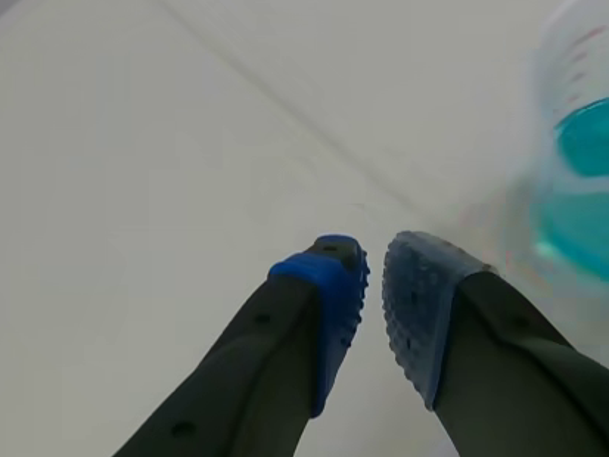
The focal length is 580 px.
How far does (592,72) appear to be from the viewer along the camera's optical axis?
0.23 m

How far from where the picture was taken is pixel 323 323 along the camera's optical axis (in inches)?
5.12

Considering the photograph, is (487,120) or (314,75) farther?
(314,75)

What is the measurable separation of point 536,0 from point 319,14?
11.9 cm

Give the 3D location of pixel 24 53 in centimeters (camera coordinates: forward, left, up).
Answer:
(40.0, 19.1, 11.9)

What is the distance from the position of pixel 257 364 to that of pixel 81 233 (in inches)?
9.83

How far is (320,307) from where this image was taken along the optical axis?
5.03 inches

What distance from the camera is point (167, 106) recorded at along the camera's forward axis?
0.34m

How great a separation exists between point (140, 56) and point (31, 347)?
18.6cm

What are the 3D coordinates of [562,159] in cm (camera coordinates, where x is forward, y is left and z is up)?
(20.2, -9.1, 2.4)

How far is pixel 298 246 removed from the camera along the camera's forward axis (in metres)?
0.28

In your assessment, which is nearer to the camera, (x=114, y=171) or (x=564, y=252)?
(x=564, y=252)

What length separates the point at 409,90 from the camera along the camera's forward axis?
11.80 inches

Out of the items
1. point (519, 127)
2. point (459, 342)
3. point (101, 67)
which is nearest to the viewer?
point (459, 342)

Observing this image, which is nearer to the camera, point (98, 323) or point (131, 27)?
point (98, 323)

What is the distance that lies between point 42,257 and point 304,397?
244 mm

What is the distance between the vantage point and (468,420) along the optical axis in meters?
0.12

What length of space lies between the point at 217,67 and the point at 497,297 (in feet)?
0.88

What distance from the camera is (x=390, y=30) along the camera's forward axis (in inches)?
12.60

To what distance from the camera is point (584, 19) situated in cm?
20.8

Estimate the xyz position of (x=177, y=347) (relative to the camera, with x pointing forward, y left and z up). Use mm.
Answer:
(276, 60, -56)

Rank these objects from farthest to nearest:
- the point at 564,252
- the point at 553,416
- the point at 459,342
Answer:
the point at 564,252, the point at 459,342, the point at 553,416

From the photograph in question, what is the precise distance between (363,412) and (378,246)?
0.07 m
